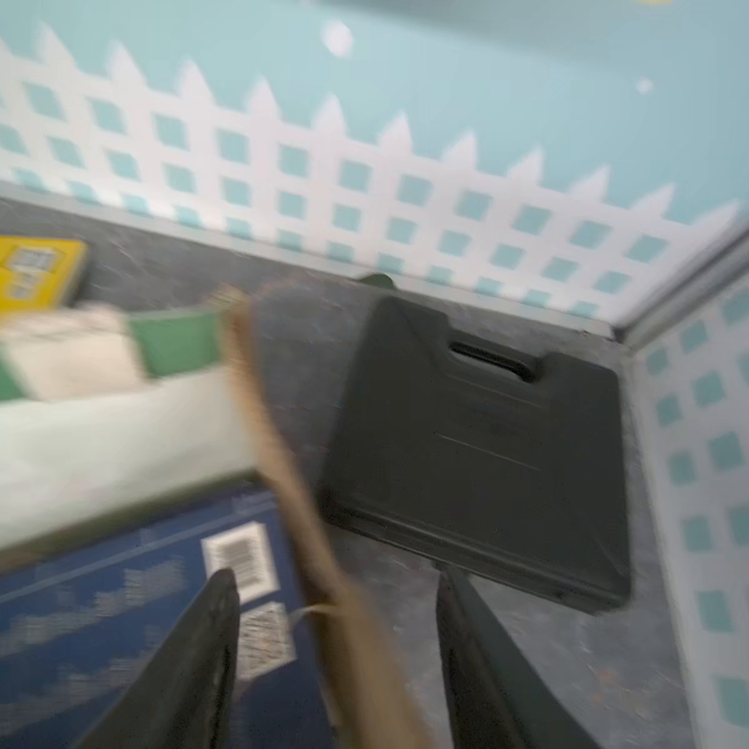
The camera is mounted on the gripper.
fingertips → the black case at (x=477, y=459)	251mm
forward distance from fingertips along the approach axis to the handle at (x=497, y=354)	294mm
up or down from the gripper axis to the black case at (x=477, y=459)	Down
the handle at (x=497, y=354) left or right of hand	Right
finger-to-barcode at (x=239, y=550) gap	152mm
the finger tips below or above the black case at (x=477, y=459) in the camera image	Below
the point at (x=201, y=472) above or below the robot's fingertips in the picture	Above
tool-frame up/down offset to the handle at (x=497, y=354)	Down: 82mm
